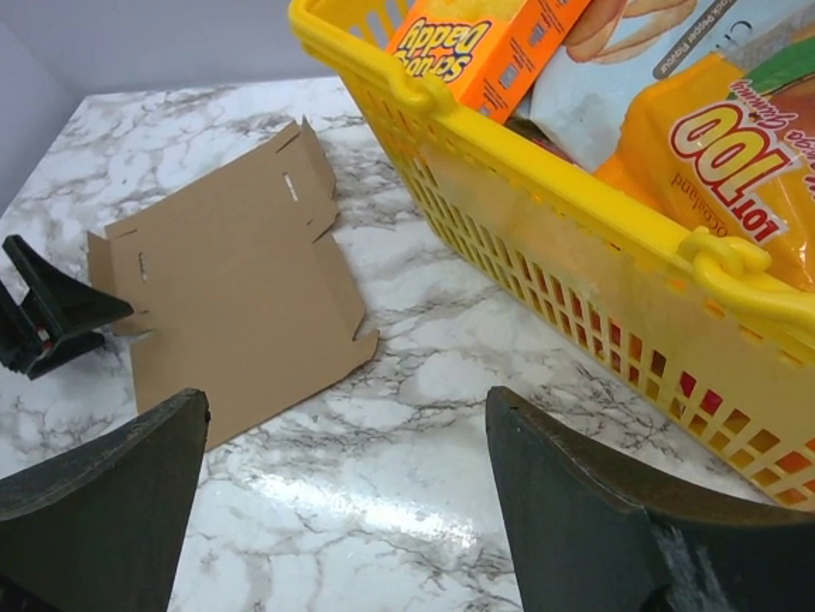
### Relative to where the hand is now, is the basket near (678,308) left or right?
right

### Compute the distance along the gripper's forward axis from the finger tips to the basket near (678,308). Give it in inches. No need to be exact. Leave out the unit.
3

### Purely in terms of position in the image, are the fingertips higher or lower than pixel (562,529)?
higher

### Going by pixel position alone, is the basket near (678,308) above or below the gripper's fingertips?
above

